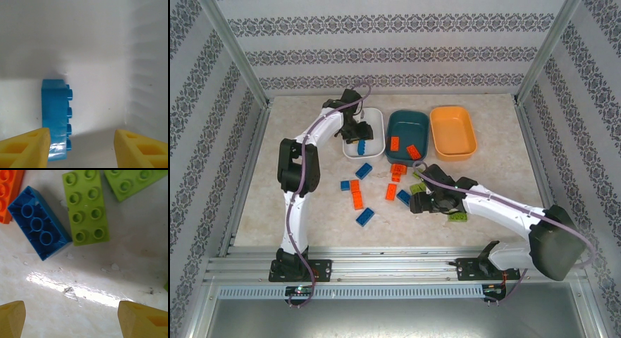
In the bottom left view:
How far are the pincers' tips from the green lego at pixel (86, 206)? 8.0 cm
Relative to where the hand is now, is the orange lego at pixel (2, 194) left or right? left
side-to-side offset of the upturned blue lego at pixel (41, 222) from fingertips left: 3.0 cm
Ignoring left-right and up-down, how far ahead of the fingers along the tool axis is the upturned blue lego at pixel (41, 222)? 6.9 cm
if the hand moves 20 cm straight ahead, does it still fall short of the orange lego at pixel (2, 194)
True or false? false
